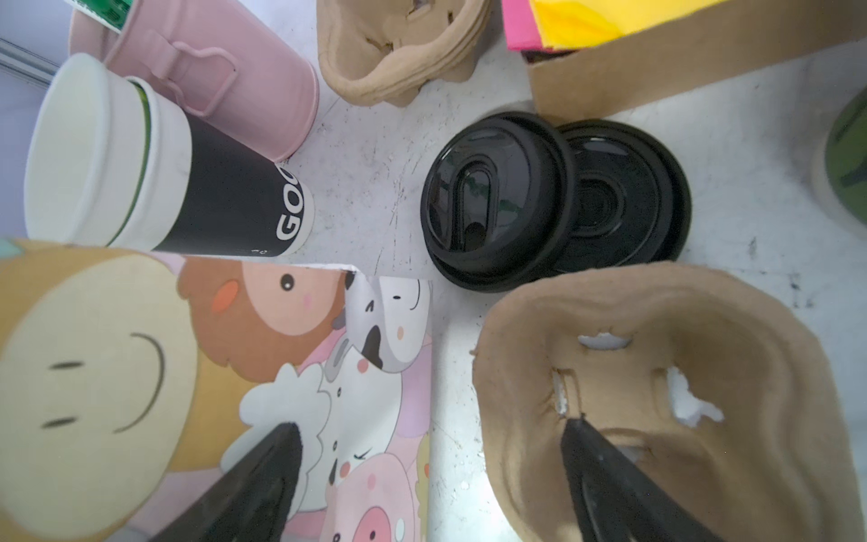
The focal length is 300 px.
Query: Give me the side offset to the cartoon-print paper bag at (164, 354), measured from the fingertips. (Unit: mm) Tell me briefly.
Result: 57 millimetres to the left.
Query: To point my fingers straight at the cartoon-print paper bag, up or down in my image? Use a full sentence.
Result: Shift up, then it points at the cartoon-print paper bag.
